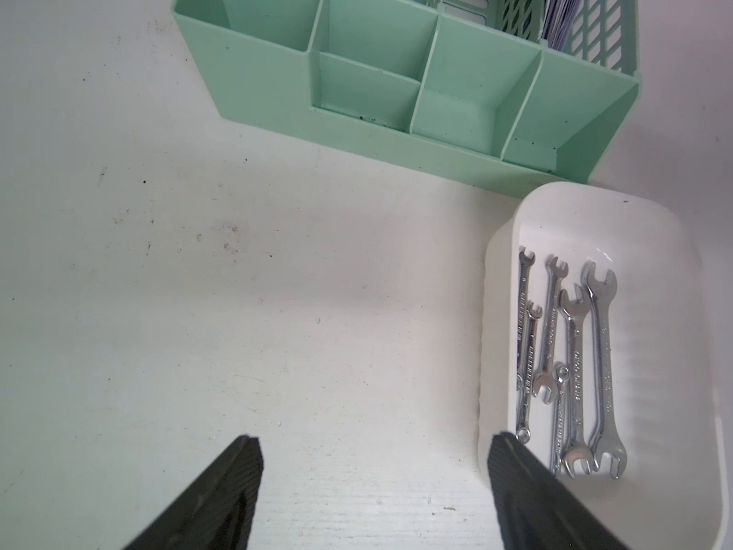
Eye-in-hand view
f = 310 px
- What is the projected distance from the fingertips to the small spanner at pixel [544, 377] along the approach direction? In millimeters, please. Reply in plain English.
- The forward distance from the fingertips along the tool axis to the small spanner at pixel [544, 377] is 140 millimeters.
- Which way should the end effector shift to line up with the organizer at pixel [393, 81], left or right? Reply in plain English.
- Relative to the end effector, the organizer at pixel [393, 81] falls on the right.
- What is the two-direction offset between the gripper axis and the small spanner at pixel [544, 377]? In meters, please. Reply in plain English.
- To center the small spanner at pixel [544, 377] on the tool axis, the gripper moves 0.145 meters to the right and 0.110 meters down.
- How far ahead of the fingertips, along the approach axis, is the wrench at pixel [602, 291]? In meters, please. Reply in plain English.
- In the gripper's forward direction, the gap from the tips to the wrench at pixel [602, 291] measures 0.194 meters.
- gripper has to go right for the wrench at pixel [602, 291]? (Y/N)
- Y
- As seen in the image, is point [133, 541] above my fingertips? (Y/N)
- N.
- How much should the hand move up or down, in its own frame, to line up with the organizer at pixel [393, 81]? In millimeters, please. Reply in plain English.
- The up/down offset of the organizer at pixel [393, 81] from the tool axis, in the gripper's own frame, is 103 millimeters up.
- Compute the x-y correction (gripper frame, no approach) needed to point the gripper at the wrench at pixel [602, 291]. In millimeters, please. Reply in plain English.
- To line the gripper up with the wrench at pixel [602, 291] in its own frame, it should move 214 millimeters to the right and 60 millimeters down.
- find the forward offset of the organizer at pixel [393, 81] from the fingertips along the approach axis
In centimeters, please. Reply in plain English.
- Only counting the approach direction, the organizer at pixel [393, 81] is forward of the fingertip plane by 21.4 centimeters.
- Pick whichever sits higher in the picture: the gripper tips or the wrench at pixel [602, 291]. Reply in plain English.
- In the picture, the wrench at pixel [602, 291] appears higher than the gripper tips.
